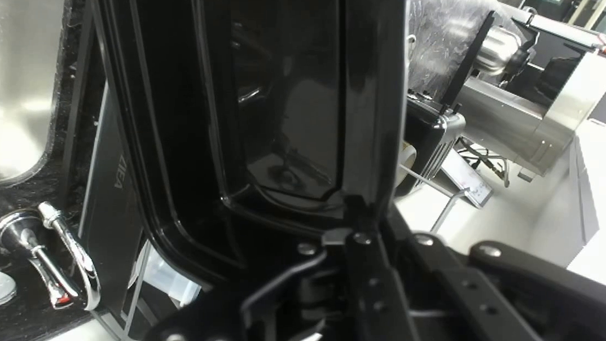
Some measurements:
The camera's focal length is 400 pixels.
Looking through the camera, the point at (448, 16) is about 1.238 m away.
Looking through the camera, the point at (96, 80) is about 0.362 m away.
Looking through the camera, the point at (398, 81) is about 0.137 m away.
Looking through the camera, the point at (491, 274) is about 0.115 m away.
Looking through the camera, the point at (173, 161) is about 0.213 m away.
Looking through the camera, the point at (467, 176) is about 1.565 m away.
